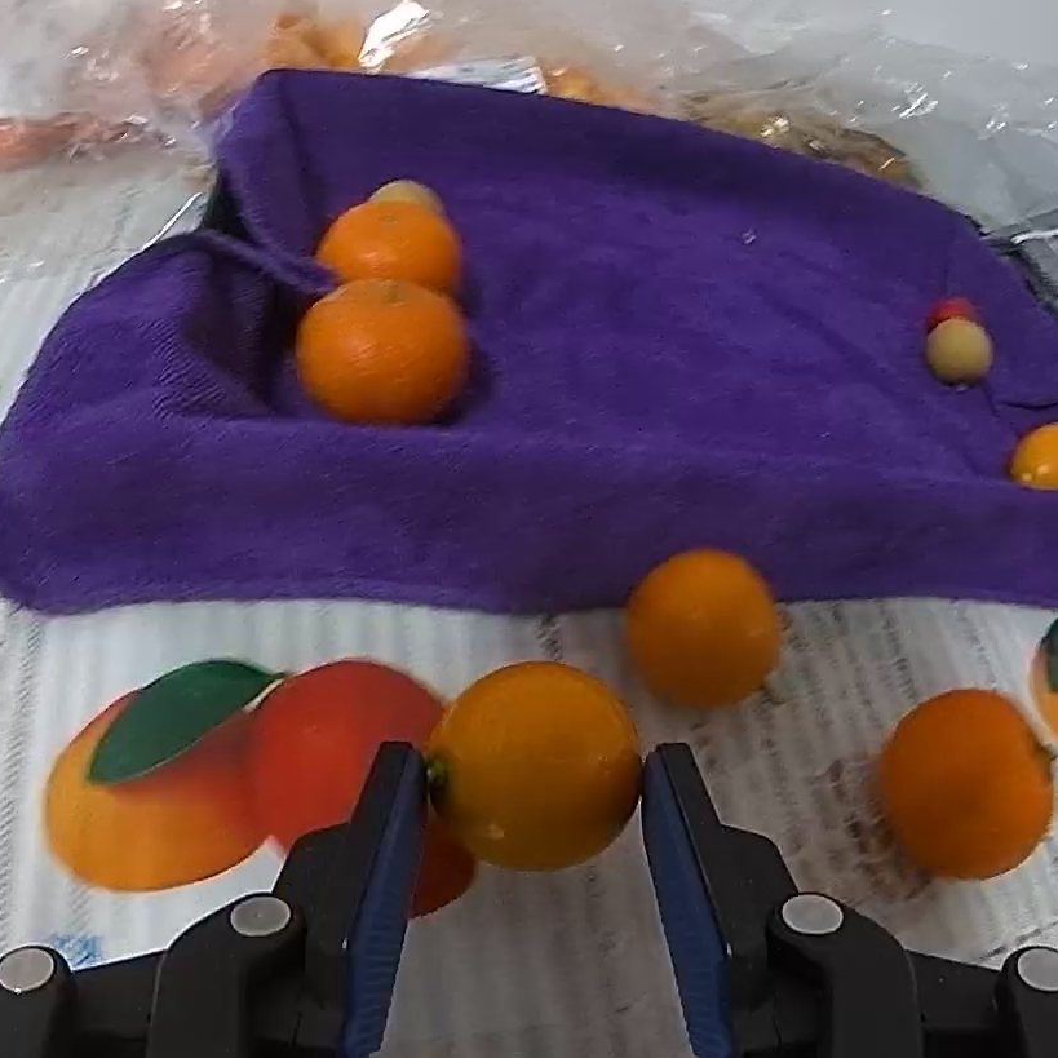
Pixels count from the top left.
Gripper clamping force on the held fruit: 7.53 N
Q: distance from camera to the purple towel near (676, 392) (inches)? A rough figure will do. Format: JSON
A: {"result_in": 9}
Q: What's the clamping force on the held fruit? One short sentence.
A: The clamping force on the held fruit is 7.53 N.
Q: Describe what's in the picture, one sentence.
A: A black gripper with blue pads holds a round orange fruit over a white surface printed with fruit pictures, with more orange fruits nearby and on a purple cloth, and clear plastic bags behind.
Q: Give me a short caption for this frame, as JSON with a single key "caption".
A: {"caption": "Gripper holding an orange fruit in front of a purple cloth"}
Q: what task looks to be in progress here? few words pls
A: Picking up orange fruit
